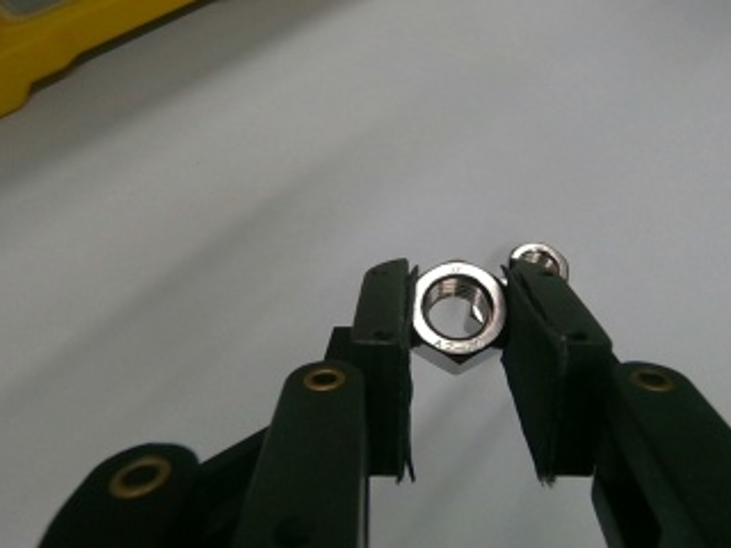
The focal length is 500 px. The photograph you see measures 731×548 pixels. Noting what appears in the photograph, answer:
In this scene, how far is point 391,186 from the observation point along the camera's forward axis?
20.3 cm

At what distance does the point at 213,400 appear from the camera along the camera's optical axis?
0.160m

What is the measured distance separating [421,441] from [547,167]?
0.417 ft

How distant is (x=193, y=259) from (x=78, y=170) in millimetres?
68

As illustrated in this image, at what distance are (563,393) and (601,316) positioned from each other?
12.1 centimetres

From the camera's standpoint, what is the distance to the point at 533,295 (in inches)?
3.04

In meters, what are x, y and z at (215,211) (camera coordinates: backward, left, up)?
(-0.198, 0.058, 0.024)

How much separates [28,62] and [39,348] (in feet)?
0.416

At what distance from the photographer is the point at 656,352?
0.163 metres

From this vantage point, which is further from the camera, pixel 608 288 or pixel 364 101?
pixel 364 101

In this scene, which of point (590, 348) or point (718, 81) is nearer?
point (590, 348)

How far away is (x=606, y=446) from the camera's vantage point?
0.062 meters

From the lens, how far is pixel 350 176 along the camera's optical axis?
8.09 inches

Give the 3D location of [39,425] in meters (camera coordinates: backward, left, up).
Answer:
(-0.158, 0.098, -0.046)

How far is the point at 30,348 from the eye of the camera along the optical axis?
171mm

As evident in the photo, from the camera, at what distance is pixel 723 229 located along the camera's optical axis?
18.8cm

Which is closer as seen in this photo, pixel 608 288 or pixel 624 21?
pixel 608 288
